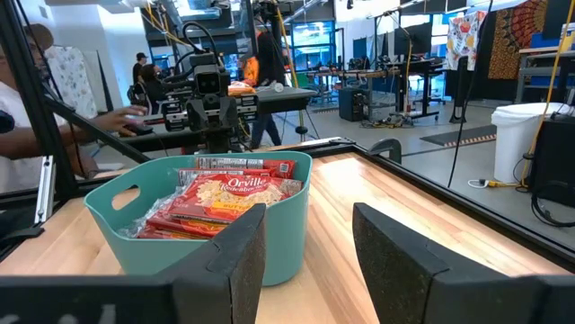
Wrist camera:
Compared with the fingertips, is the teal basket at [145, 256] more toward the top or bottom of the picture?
bottom
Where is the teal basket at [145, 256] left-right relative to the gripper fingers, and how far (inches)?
left by 6.9 inches
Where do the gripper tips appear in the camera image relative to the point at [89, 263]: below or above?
above
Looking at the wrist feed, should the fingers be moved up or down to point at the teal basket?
down
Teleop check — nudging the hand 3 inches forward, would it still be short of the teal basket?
yes
